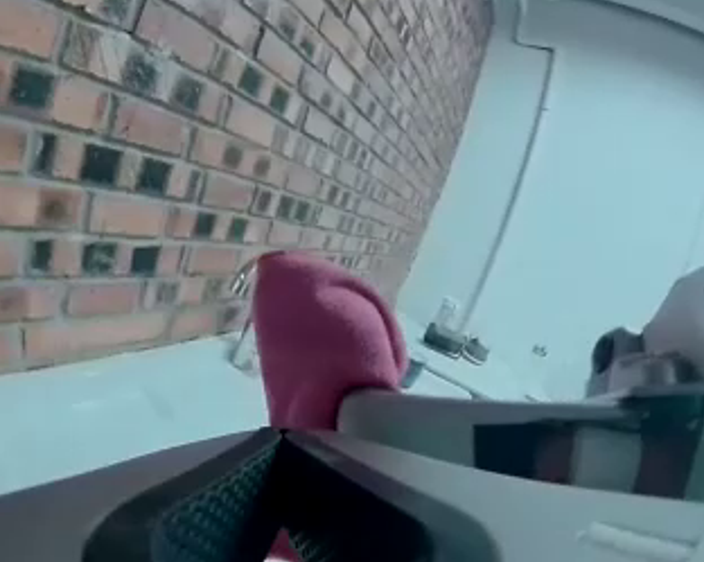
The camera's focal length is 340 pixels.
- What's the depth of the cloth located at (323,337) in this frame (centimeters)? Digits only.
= 15.2
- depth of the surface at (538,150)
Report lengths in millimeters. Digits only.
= 1574
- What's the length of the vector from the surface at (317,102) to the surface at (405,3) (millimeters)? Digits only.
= 436
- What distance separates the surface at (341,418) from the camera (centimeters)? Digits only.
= 13.9
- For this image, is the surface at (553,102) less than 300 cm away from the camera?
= yes
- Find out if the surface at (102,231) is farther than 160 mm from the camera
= yes
